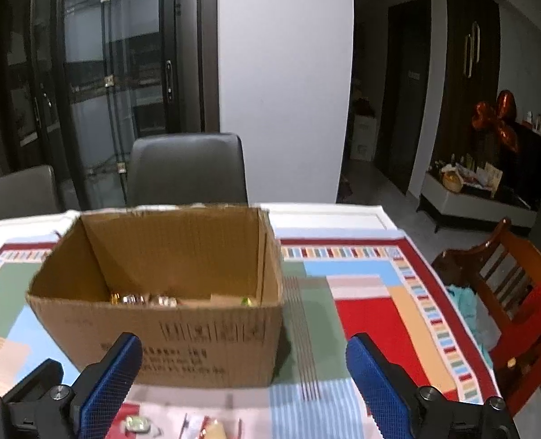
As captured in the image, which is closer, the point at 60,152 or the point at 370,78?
the point at 60,152

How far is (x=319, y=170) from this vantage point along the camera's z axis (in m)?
1.342

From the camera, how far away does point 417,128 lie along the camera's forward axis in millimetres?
2313

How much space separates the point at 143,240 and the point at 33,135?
6.961 feet

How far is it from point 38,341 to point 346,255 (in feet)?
1.742

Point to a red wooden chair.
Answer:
(519, 305)

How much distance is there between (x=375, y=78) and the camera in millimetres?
2944

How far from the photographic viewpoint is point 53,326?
0.180 m

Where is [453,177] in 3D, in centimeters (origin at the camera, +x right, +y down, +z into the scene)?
(140.8, -36.8, 178.8)

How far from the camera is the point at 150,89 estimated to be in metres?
1.187

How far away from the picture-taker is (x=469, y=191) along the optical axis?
1817mm

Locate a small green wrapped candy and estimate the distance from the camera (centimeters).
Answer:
(137, 424), 19.9 centimeters

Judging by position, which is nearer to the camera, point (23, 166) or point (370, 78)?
point (23, 166)

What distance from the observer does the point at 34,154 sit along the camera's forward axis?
1.458 meters

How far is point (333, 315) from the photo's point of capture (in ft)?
1.197

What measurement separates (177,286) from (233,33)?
43.39 inches

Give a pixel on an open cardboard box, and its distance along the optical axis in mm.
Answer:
(168, 337), 193 mm

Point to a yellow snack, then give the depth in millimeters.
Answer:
[211,434], 202 millimeters

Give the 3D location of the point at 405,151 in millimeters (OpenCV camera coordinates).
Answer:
(1395, -734, 2572)

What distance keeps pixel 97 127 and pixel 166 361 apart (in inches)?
58.19

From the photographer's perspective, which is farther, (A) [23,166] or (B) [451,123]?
(B) [451,123]
